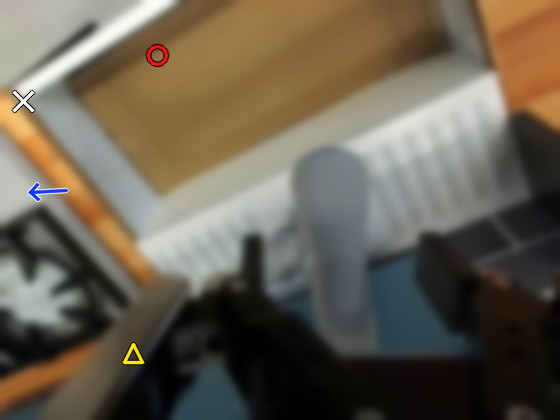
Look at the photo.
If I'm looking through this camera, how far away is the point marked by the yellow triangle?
That's 3.5 inches.
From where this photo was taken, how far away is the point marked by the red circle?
Close to 15.4 inches.
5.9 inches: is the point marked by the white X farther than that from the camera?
Yep.
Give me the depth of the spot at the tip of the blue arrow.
Roughly 13.7 inches.
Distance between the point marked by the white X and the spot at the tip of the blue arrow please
2.8 inches or so.
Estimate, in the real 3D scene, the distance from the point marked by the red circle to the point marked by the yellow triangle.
approx 14.0 inches
